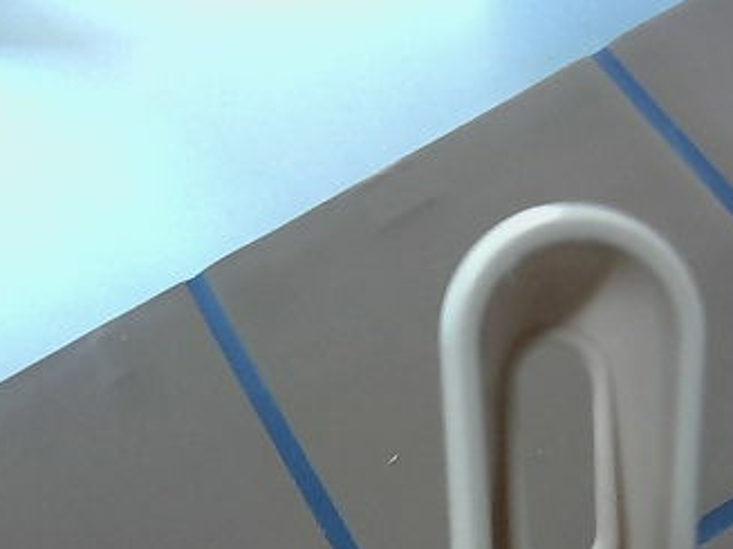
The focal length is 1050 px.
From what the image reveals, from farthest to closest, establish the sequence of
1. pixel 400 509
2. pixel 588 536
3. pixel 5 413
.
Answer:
pixel 5 413 → pixel 400 509 → pixel 588 536

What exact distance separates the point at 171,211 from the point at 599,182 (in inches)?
46.50

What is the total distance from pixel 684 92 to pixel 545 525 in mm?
235

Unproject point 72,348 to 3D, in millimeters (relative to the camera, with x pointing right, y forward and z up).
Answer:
(-141, 526, -37)

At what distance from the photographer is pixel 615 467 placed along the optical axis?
142 mm

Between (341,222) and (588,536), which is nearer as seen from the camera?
(588,536)

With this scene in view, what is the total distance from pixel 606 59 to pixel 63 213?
1.258 meters

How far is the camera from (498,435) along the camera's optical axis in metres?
0.136

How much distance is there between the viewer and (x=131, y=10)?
185.4 centimetres

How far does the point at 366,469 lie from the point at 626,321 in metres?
0.333

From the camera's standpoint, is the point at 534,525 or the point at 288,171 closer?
the point at 534,525

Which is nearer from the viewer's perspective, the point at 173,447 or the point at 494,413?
the point at 494,413

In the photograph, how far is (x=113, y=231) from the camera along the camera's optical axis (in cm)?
162.3

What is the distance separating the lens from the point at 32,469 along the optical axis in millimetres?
497

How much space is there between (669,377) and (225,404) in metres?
0.381

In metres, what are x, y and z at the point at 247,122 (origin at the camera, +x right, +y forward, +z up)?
(-0.179, 1.672, 0.231)

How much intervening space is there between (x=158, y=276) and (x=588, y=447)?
47.07 inches

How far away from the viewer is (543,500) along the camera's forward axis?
0.425m

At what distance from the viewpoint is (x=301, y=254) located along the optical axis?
524 mm

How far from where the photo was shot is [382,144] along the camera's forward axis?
159.1 centimetres

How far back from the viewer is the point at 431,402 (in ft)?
1.532

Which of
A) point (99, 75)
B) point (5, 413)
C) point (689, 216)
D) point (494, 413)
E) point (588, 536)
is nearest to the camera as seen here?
point (494, 413)

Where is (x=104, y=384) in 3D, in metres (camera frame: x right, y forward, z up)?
(-0.123, 0.511, -0.053)
